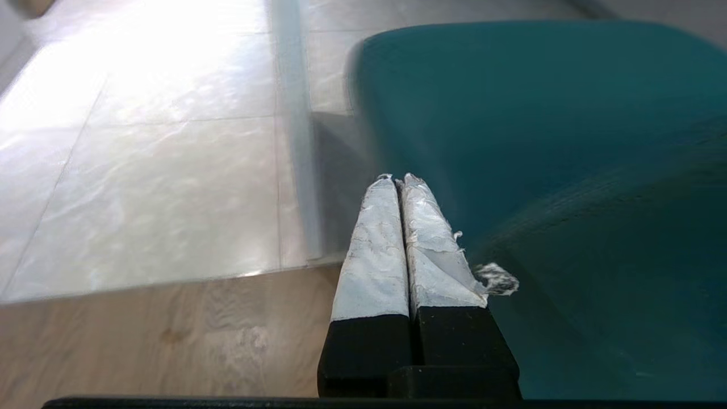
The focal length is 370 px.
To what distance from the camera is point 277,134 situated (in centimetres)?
119.9

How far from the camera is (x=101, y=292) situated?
0.825m

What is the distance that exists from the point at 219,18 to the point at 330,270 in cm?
140.3

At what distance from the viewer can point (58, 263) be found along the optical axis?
2.825 ft

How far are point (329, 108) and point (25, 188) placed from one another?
914mm

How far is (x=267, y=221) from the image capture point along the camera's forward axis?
97.8 centimetres

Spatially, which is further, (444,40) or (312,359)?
(312,359)

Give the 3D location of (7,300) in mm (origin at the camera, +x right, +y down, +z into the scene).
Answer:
(-792, 205, 803)

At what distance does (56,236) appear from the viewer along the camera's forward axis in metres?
0.908

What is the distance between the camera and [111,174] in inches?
41.21

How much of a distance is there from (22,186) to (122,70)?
23.62 inches

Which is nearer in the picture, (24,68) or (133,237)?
(133,237)

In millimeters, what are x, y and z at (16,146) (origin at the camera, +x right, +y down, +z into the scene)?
(-1052, -187, 1093)

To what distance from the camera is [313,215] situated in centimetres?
78.4

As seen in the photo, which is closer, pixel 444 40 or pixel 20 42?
pixel 444 40

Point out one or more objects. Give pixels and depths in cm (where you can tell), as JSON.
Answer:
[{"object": "teal stool", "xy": [539, 170]}, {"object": "floor tiles", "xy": [142, 142], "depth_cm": 113.9}]

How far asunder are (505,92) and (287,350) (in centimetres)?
66.2

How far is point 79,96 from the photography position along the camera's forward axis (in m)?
1.260
